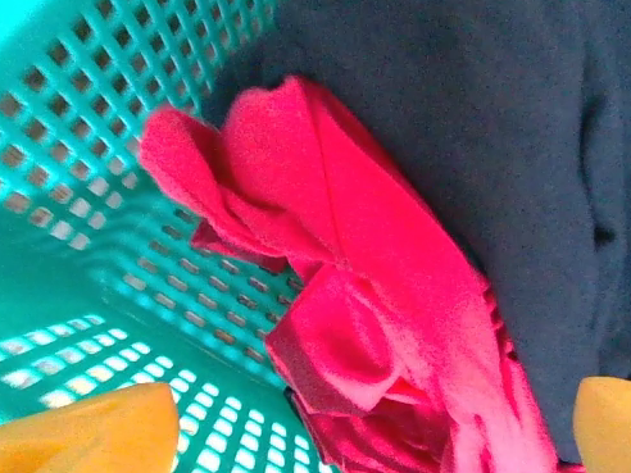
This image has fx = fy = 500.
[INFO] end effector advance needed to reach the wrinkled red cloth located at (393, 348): 0.048 m
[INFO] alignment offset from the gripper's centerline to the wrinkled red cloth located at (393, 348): 0.006 m to the right, 0.028 m down
